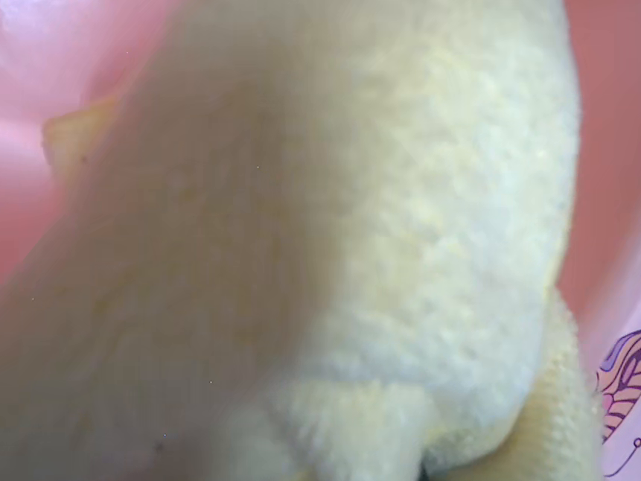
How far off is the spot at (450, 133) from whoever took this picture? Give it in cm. 5.7 centimetres
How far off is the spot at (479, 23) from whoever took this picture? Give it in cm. 5.8 centimetres
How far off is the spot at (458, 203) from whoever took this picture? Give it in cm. 5.9 centimetres
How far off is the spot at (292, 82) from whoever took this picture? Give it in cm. 6.1 centimetres
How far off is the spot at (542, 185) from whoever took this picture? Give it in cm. 6.2 centimetres
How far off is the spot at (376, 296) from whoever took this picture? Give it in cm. 6.1 centimetres
